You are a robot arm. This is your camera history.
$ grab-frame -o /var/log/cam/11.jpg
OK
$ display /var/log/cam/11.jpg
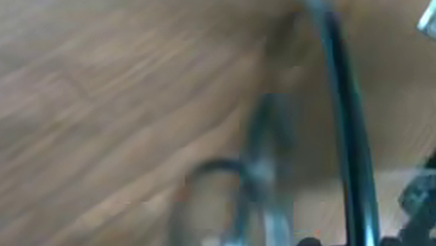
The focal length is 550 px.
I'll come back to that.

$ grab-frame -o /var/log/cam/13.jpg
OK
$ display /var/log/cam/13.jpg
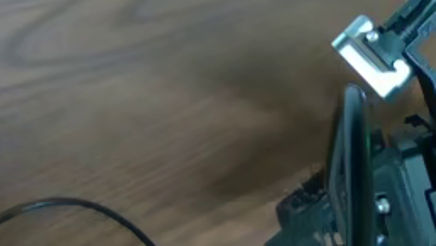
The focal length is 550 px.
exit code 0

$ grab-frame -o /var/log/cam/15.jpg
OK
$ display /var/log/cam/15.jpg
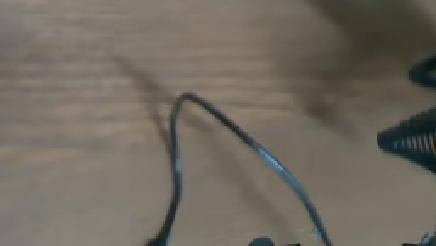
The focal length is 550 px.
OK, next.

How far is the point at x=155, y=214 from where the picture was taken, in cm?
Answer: 42.9 cm.
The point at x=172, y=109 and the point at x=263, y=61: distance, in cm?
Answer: 10.5 cm.
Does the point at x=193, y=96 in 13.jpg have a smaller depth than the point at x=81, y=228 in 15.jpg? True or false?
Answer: False.
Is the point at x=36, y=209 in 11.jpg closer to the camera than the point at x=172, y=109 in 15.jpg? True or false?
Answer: True.
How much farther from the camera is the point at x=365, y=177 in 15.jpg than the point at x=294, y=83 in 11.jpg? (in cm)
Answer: 9.6 cm.
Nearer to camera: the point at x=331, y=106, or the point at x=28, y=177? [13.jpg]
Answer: The point at x=28, y=177.
